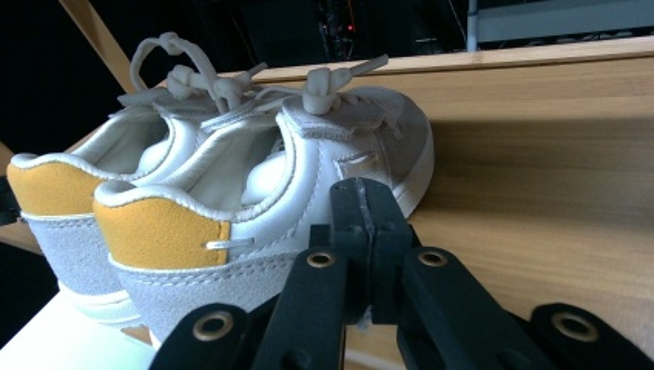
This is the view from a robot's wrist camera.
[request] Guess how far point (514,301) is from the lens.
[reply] 4.4 inches
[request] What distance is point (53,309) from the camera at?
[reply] 16.7 inches
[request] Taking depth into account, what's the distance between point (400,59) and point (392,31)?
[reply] 68.3 inches
